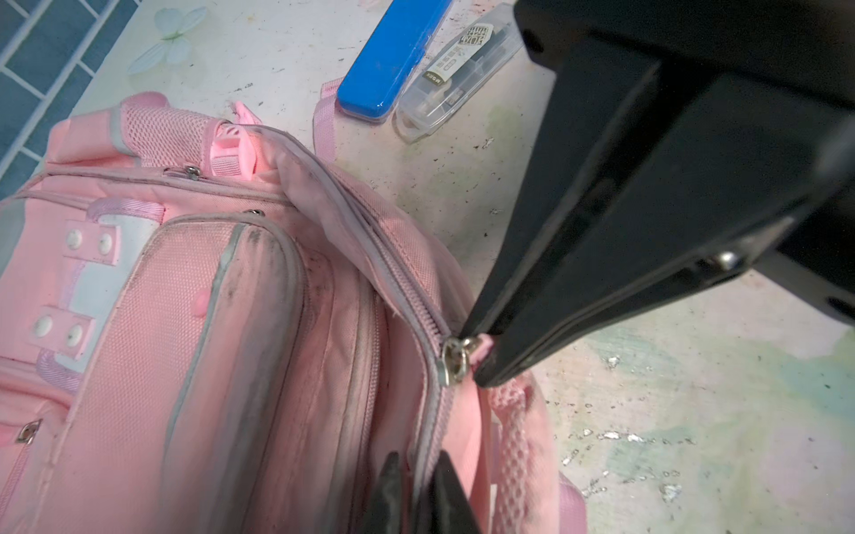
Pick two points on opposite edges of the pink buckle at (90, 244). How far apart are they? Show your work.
Real size ≈ 2.5 cm
Endpoints: (88, 260), (95, 222)
Size in pixels = sqrt((95 - 88)^2 + (260 - 222)^2) = 39 px
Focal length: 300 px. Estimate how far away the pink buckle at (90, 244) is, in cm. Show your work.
Depth = focal length * real size / size in pixels = 300 * 2.5 / 39 = 19.2 cm
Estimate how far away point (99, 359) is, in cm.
18.0
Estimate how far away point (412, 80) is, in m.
0.276
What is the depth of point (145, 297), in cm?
18.5
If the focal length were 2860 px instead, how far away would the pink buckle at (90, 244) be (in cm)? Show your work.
Depth = focal length * real size / size in pixels = 2860 * 2.5 / 39 = 183.3 cm
